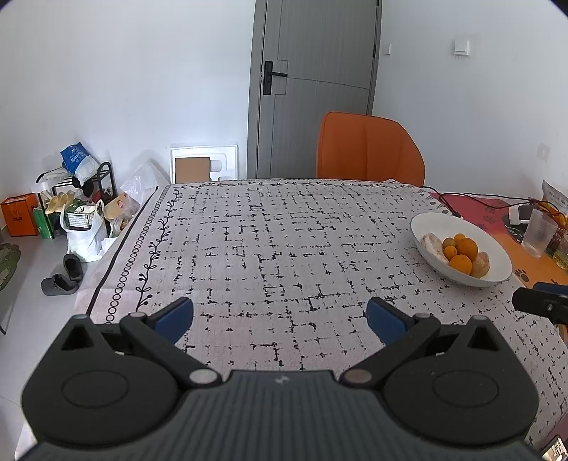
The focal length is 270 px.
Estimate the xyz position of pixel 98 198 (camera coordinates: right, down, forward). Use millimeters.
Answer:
(-1256, -265, 1482)

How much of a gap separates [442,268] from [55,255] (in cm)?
214.1

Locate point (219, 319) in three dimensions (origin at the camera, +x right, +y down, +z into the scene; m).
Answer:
(-0.066, 0.089, 0.269)

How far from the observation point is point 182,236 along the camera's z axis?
0.398m

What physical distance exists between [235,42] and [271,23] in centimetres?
26.4

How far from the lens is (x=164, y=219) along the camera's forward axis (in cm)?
43.6

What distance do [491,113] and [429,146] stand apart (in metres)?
0.461

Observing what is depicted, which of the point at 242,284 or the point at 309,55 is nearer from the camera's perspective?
the point at 242,284

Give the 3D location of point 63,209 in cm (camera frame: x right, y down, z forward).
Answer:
(-144.3, -18.3, 129.5)

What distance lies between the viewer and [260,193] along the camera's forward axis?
1.803 feet

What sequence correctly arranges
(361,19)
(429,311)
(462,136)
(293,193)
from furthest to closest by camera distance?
(361,19)
(462,136)
(293,193)
(429,311)

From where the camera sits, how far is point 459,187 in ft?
3.370

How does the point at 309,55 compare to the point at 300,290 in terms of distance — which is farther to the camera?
the point at 309,55

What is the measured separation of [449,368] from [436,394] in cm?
1.2

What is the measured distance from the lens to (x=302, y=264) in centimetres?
36.0

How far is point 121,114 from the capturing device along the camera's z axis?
1.416m

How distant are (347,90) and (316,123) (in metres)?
0.341

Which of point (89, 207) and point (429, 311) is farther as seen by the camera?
point (89, 207)

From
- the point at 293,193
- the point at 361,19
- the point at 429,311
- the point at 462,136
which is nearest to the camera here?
the point at 429,311

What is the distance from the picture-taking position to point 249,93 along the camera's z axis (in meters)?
1.540

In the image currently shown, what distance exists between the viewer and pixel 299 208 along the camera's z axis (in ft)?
1.615

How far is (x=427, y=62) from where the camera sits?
1.047 m

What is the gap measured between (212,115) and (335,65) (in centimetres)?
90.5
